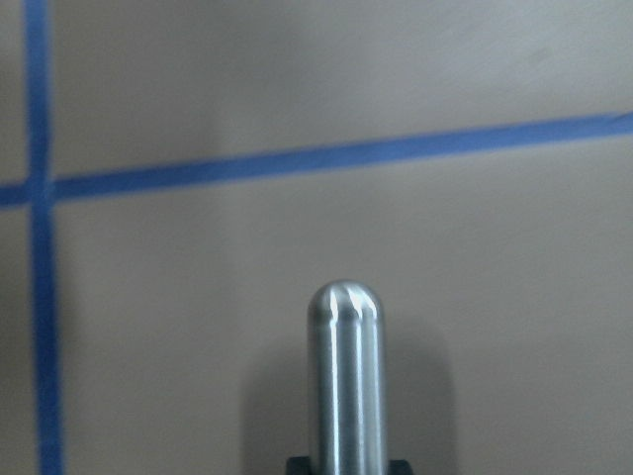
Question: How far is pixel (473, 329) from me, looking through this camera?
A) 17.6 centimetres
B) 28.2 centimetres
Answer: A

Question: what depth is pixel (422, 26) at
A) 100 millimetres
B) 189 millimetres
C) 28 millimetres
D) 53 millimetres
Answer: B

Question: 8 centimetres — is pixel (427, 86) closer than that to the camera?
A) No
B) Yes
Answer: A

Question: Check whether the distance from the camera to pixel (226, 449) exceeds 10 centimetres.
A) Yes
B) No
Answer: A

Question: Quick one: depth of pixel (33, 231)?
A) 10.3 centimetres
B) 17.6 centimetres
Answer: B

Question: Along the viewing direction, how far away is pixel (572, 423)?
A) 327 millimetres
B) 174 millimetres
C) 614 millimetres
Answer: B

